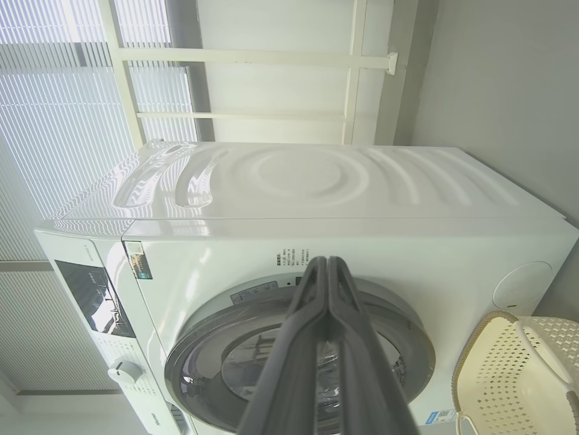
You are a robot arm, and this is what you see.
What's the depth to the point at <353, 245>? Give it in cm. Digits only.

41.6

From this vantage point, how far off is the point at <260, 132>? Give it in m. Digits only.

1.340

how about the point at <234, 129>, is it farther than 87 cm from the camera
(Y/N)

Y

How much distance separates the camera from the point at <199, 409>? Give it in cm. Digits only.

54.3

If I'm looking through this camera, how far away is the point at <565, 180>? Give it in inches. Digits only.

18.6

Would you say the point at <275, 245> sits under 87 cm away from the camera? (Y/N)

Y

